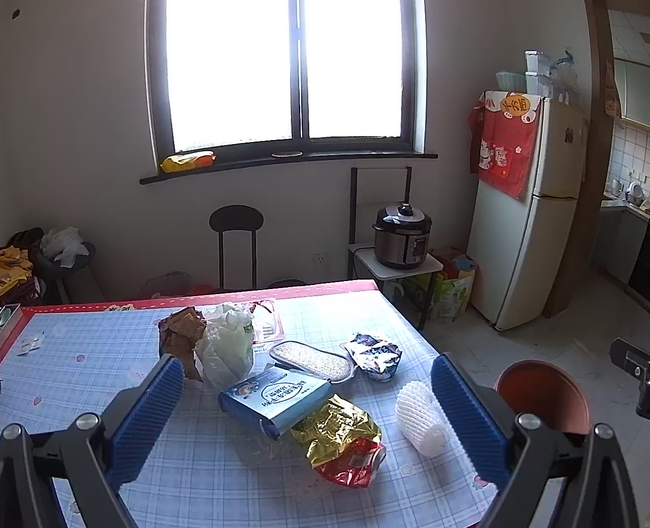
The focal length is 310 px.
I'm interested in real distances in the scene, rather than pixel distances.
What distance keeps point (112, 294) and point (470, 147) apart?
2.261 meters

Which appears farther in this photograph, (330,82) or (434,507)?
(330,82)

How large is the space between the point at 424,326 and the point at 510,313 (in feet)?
1.792

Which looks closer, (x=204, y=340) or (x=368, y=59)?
(x=204, y=340)

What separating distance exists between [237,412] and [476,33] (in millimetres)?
2126

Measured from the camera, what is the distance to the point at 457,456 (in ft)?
1.198

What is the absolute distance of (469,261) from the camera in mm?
1810

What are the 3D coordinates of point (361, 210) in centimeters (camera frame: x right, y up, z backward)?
(20.0, 29.4, -168.2)

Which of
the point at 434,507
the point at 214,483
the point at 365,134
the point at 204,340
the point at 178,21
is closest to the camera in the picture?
the point at 434,507

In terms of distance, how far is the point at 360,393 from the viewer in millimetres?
508

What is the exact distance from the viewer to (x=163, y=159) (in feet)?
4.295

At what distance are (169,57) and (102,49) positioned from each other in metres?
0.355

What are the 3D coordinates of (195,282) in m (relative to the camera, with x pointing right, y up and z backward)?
(-0.690, -0.098, -1.543)

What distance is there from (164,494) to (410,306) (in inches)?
67.75

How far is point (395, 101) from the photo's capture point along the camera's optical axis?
1624mm

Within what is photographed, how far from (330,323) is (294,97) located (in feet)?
4.059

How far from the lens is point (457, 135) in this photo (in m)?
1.622

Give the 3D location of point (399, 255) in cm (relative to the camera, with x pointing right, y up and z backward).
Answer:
(35.0, 4.0, -143.3)

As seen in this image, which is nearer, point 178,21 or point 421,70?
point 178,21

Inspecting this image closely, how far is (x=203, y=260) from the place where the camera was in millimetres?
1509

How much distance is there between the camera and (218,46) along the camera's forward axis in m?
1.169

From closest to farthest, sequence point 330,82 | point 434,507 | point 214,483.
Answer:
point 434,507, point 214,483, point 330,82

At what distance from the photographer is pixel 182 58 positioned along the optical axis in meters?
1.131
